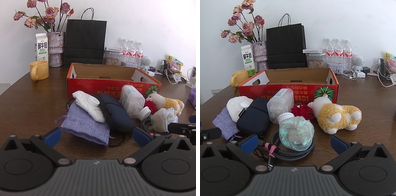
Which lies at the greater depth: the red fabric rose at (303, 111) or the iridescent flower at (296, 132)? the red fabric rose
Which lies at the greater depth: the spot at (309, 114) or the plush lamb at (336, 117)? the spot at (309, 114)
Which lies at the greater depth: the spot at (304, 38) or the spot at (278, 90)? the spot at (304, 38)
Which lies at the greater depth: the spot at (222, 100) or the spot at (245, 185)? the spot at (222, 100)
Which lies at the greater depth: the spot at (292, 50) or the spot at (209, 54)? the spot at (209, 54)
how far is it the iridescent flower at (296, 132) to the plush lamb at (336, 117) 3.3 in
In the actual world, the red fabric rose at (303, 111) is how far from the spot at (309, 114)? 0.6 in
